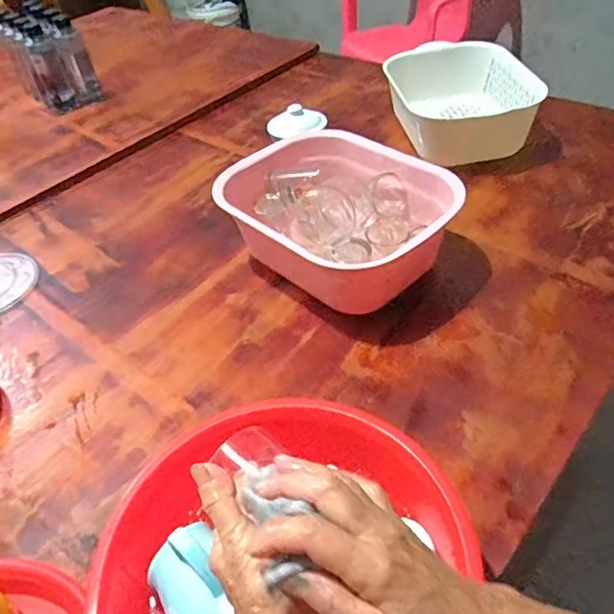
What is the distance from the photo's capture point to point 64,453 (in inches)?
23.37

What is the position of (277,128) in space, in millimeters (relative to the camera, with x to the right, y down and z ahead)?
(-46, -277, 860)

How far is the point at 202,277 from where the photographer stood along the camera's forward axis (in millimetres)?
782

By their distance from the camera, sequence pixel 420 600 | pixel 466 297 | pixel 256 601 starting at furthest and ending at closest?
pixel 466 297 > pixel 256 601 > pixel 420 600

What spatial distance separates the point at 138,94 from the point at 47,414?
2.850 ft

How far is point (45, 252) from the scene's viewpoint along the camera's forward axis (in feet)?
2.821

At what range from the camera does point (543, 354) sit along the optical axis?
62.3cm

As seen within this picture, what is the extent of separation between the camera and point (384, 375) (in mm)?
622

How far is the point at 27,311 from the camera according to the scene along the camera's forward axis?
28.72 inches

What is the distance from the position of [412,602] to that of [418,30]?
1.648 m

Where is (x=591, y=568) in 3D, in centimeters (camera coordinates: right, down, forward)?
(62.3, 57.1, 121.5)

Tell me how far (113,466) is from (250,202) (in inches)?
14.44

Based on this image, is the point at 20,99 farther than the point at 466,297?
Yes

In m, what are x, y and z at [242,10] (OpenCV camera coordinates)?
(-0.293, -1.351, 2.532)

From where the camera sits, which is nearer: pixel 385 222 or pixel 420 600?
pixel 420 600

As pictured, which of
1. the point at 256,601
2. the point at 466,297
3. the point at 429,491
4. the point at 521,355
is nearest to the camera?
the point at 256,601

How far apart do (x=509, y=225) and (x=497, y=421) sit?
0.335 m

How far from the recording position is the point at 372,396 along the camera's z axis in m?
0.602

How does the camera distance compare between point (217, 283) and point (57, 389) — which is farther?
point (217, 283)

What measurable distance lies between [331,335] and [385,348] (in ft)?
0.218

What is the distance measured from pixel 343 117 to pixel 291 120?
0.220 metres

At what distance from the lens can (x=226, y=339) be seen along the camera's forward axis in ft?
2.257

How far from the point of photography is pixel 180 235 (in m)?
0.854
